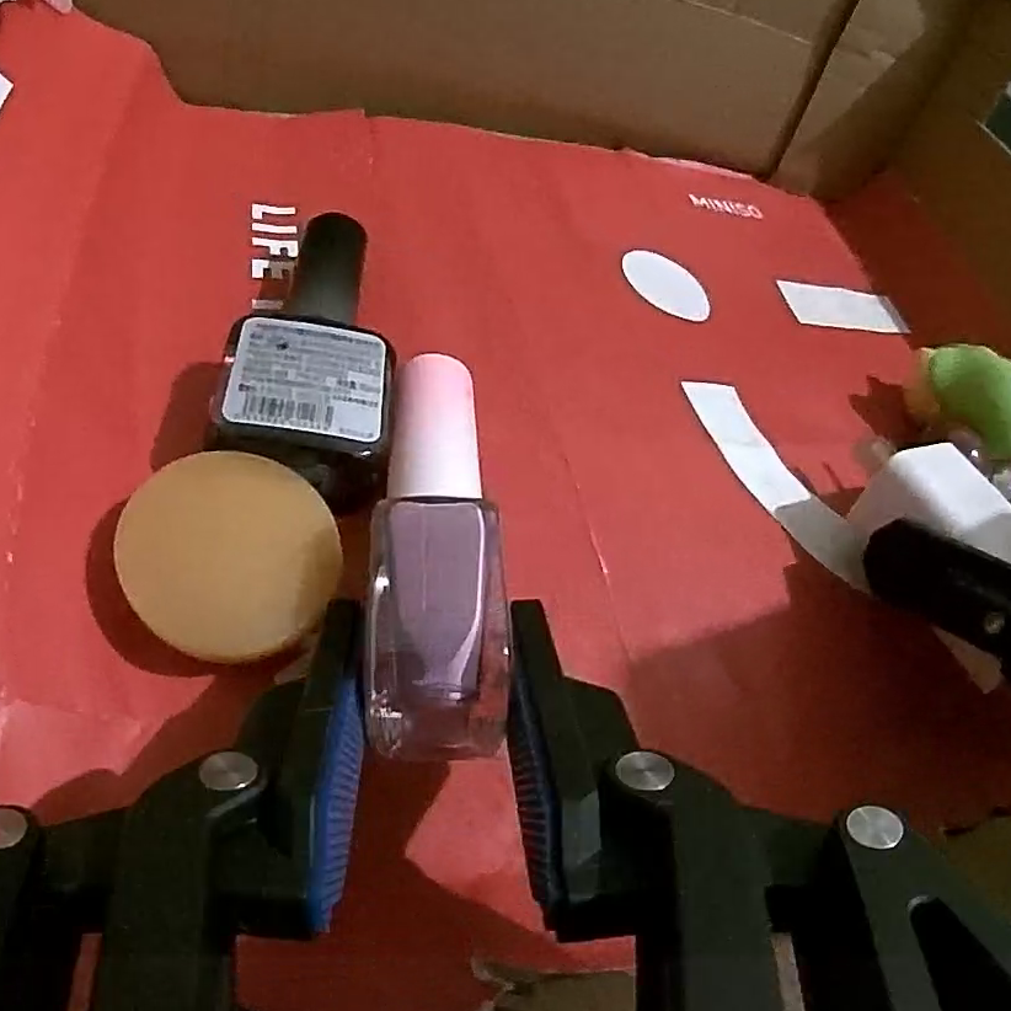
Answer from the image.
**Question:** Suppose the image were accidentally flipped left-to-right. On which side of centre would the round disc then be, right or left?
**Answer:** right

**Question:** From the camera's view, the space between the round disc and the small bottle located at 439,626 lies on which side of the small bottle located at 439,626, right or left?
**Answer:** left

